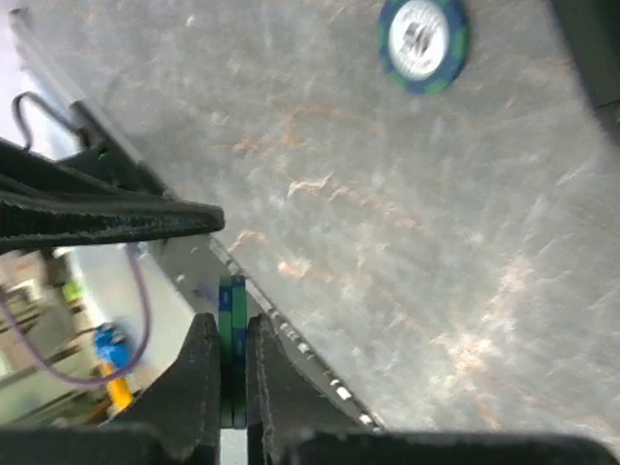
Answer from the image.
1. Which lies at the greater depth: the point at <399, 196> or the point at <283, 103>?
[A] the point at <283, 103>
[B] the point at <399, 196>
[A]
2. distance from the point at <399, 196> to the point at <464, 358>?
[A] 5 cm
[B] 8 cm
[B]
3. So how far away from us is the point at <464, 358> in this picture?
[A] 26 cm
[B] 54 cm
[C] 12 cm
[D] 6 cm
[A]
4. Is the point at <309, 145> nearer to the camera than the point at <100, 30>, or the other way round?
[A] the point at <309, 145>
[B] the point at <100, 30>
[A]
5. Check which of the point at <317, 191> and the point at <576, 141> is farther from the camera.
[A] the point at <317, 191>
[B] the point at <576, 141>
[A]
